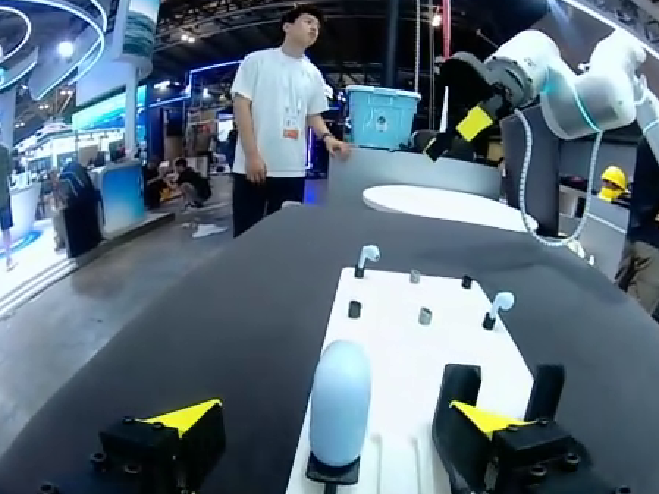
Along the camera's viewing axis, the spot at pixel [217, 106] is 212.6 inches out.
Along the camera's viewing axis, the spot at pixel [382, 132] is 56.9 inches out.
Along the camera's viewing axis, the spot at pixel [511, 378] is 6.9 inches out.
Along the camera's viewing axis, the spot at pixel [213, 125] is 204.7 inches out.
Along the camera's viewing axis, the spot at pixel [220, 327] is 9.2 inches out.
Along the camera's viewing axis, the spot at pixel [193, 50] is 194.9 inches out.
